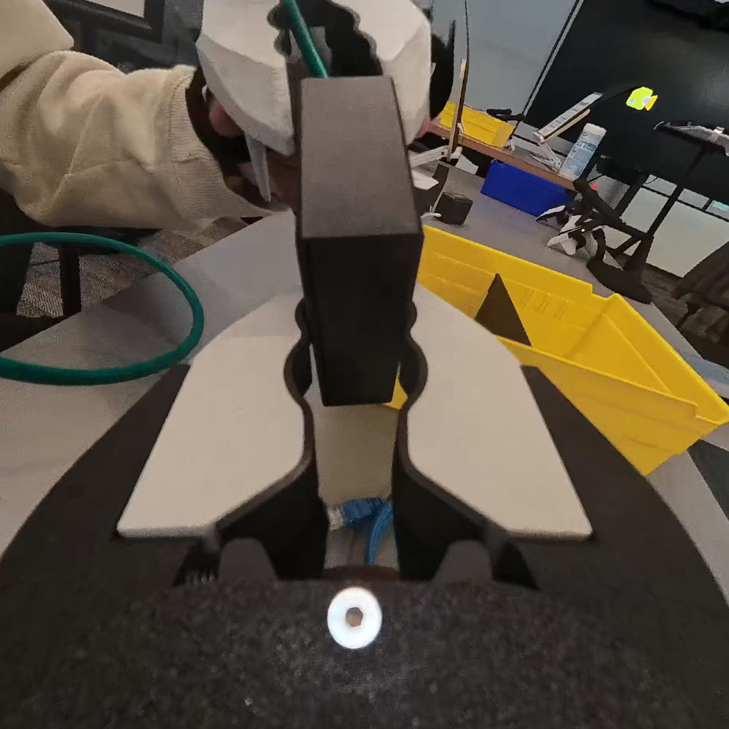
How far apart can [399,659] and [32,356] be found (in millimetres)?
327

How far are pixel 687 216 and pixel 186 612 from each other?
5891 millimetres

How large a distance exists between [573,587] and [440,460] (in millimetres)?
25

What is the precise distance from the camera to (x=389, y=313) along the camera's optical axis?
0.104 metres

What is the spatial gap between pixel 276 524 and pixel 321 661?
0.027m

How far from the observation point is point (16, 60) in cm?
30.7

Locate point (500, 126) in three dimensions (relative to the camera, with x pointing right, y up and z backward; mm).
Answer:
(575, 1013, -1713)

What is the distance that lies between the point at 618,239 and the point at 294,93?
5585 millimetres

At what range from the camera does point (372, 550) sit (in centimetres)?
25.0

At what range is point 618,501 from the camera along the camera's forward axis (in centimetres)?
7.0

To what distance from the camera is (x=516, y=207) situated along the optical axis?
56.80 inches

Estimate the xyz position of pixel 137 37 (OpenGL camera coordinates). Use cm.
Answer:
(-31.0, 45.1, -54.0)

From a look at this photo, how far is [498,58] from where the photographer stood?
13.523ft

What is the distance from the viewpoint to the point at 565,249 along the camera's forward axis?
3.620 feet

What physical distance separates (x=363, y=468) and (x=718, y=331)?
2.758 metres

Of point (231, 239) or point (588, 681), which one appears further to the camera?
point (231, 239)

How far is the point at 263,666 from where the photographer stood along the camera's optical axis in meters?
0.049

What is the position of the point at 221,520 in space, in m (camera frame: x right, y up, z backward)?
(-0.021, -0.022, -0.066)

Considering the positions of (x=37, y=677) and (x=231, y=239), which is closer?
(x=37, y=677)

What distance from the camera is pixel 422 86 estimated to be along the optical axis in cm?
11.7
